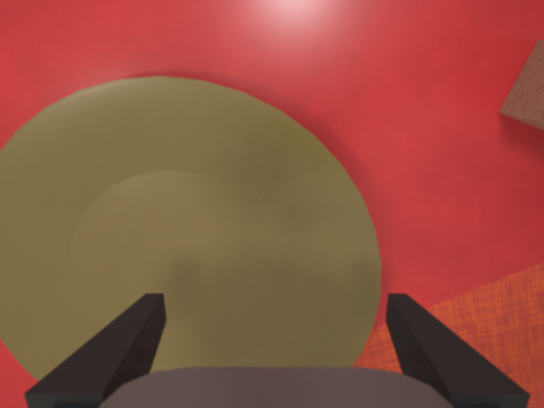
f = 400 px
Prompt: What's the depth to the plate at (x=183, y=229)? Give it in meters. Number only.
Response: 0.253

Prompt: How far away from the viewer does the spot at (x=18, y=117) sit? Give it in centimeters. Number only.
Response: 23.6

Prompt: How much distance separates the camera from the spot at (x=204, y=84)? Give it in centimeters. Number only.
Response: 21.2

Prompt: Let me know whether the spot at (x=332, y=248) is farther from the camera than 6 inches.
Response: Yes.

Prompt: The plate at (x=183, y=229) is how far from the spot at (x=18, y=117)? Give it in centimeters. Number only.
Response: 11.6

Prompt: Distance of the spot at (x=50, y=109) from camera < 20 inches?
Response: Yes.

